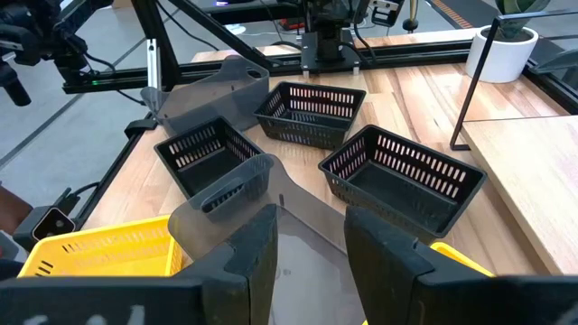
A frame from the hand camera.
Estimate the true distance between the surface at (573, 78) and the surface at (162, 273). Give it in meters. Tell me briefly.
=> I get 0.744 meters.
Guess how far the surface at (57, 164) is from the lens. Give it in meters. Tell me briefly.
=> I'd estimate 1.926 meters.
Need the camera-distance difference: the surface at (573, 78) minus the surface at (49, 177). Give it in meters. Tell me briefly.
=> Depth difference is -1.317 meters.
